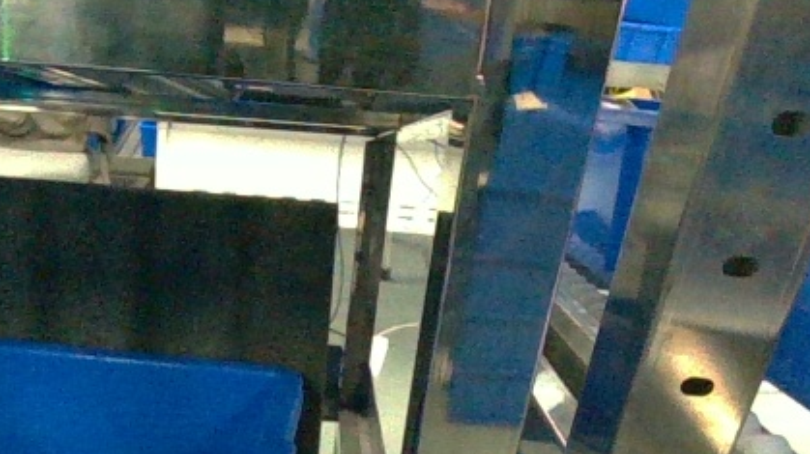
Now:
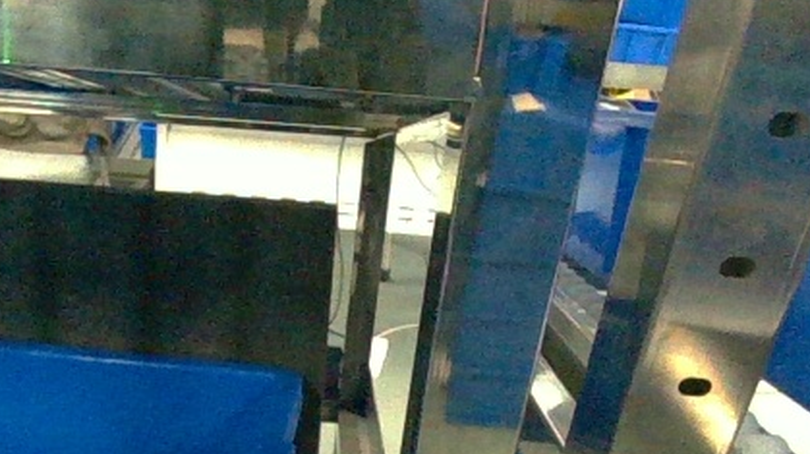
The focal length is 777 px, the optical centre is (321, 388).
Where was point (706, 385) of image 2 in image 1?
[708, 385]
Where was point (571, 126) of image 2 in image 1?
[573, 125]
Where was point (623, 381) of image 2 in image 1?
[625, 381]
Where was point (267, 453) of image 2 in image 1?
[268, 452]
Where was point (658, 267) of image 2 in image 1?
[660, 267]
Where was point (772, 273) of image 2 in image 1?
[774, 273]
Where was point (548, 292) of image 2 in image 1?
[550, 292]
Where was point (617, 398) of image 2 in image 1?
[619, 398]
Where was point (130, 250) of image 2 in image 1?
[130, 248]
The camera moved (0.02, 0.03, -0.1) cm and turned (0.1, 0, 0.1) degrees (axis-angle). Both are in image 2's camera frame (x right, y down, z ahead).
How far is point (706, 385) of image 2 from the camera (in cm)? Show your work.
Same point in image 1: (708, 385)
Lens distortion: small
With the camera's turn undone = (708, 385) rotated by (-0.1, 0, -0.1) degrees = (708, 386)
Disparity in x = 708 - 706 = 2 px, too small to triangulate
Depth ≈ 30.0 cm
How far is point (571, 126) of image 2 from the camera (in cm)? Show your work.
Same point in image 1: (573, 125)
Lens distortion: small
With the camera's turn undone = (573, 125) rotated by (-0.1, 0, -0.1) degrees = (572, 126)
Disparity in x = 572 - 571 = 1 px, too small to triangulate
Depth ≈ 23.2 cm
